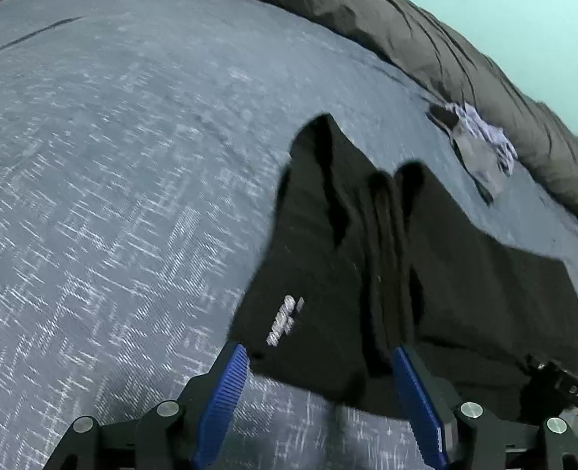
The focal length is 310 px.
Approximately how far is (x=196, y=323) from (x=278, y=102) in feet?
0.855

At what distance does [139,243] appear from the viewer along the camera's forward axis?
16.0 cm

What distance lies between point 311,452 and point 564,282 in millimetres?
415

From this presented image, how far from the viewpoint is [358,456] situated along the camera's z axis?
0.142 meters

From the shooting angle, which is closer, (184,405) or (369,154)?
(184,405)

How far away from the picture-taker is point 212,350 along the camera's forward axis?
0.478ft

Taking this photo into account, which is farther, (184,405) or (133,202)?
(133,202)

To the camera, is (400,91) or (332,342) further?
(400,91)

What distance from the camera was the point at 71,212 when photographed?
150mm

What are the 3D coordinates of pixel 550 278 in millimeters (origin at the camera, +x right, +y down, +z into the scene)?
(338, 48, 293)

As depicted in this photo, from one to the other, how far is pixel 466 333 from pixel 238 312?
0.151 m

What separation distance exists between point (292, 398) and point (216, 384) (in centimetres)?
8.1

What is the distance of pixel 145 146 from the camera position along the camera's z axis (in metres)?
0.204

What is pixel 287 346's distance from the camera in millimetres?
147

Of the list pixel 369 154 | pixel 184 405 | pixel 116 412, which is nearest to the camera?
pixel 184 405

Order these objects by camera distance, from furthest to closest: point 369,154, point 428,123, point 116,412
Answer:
point 428,123, point 369,154, point 116,412

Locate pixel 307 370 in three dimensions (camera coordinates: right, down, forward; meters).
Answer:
(0.009, 0.070, 0.149)

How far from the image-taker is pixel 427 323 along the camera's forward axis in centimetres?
16.9

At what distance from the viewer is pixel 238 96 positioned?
299 mm

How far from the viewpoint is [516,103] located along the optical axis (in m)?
0.706

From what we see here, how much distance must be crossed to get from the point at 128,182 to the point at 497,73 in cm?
105.9

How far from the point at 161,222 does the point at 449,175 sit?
406 mm

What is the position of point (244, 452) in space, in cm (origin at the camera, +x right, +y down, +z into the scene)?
(-2.4, 10.4, 12.2)
